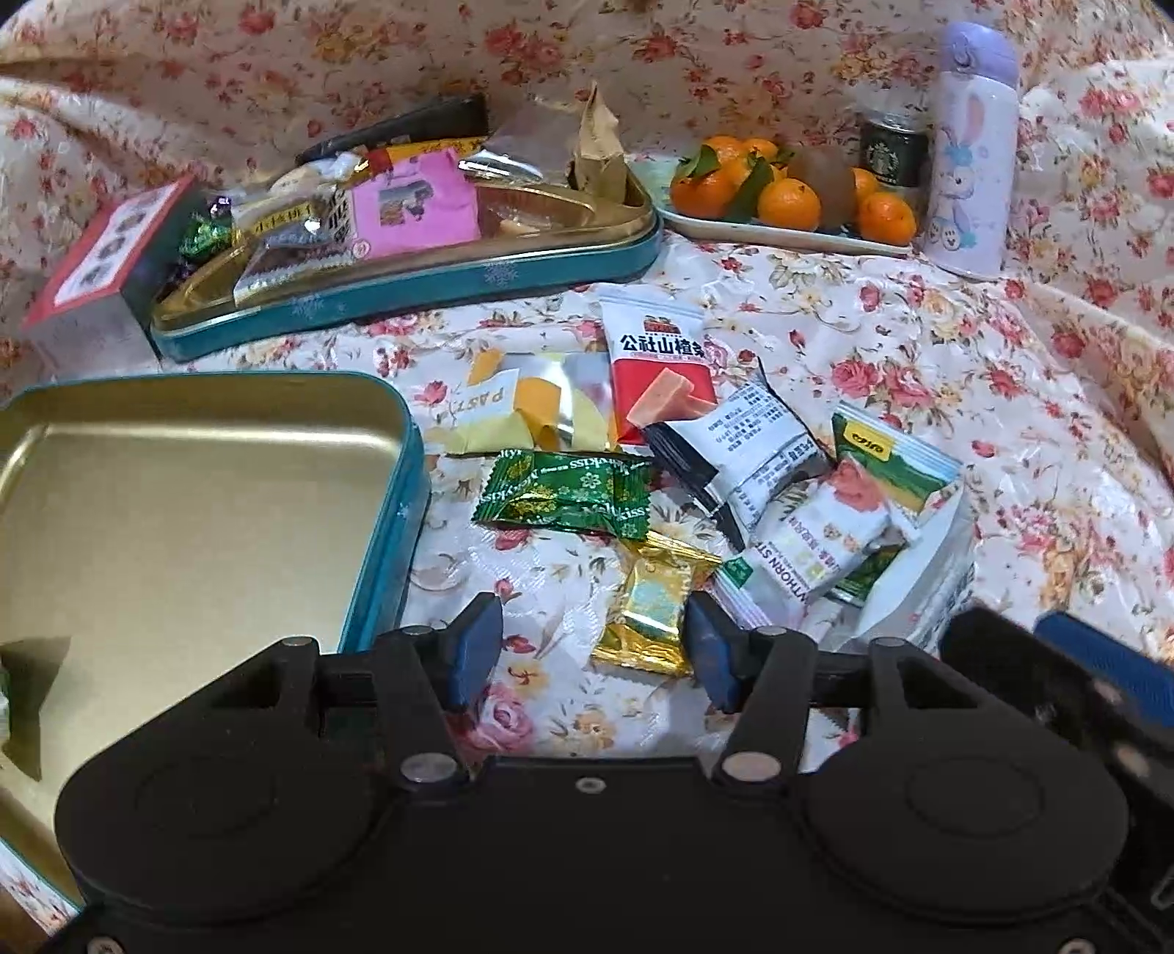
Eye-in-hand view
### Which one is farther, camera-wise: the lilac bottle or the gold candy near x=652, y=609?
the lilac bottle

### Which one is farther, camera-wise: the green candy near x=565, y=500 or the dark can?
the dark can

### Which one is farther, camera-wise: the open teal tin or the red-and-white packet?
the red-and-white packet

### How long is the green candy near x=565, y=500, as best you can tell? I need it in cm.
about 5.6 cm

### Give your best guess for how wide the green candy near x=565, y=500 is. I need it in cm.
about 2.7 cm

